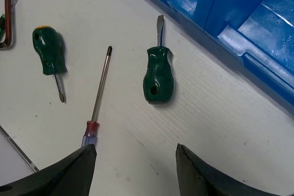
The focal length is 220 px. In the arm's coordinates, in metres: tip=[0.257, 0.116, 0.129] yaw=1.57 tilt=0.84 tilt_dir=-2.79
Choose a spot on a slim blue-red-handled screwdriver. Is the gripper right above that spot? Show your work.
Slim blue-red-handled screwdriver: at (98, 95)
Where the gripper would land: (175, 129)
Offset right in the picture ≈ -0.100 m
Offset up in the picture ≈ 0.038 m
Picture right, in the arm's axes = (cos(yaw), sin(yaw)) = (cos(1.57), sin(1.57)) = (0.001, 1.000)
Picture up, in the arm's axes = (-sin(yaw), cos(yaw)) = (-1.000, 0.001)
Move = offset right * picture right + offset up * picture up = -0.100 * (0.001, 1.000) + 0.038 * (-1.000, 0.001) = (-0.038, -0.100) m
Goal = tip + move = (0.257, 0.116) + (-0.038, -0.100) = (0.219, 0.016) m
Distance to move = sqrt((-0.038)^2 + (-0.100)^2) = 0.107 m
Lined up (within 0.02 m)? 0.107 >= 0.02, so no
